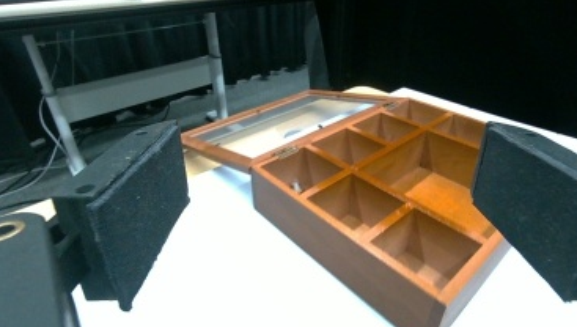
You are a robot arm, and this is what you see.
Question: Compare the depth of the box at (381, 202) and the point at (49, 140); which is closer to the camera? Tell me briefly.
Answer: That's the box at (381, 202).

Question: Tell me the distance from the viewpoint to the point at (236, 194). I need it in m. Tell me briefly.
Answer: Its depth is about 0.37 metres.

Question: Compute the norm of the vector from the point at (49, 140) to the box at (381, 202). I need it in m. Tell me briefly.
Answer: They're about 2.02 metres apart.

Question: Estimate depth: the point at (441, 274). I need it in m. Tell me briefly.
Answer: It's 0.27 metres away.

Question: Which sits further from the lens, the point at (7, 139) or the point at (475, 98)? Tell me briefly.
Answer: I think the point at (7, 139).

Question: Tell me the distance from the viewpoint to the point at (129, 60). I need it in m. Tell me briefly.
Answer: It's about 1.98 metres away.

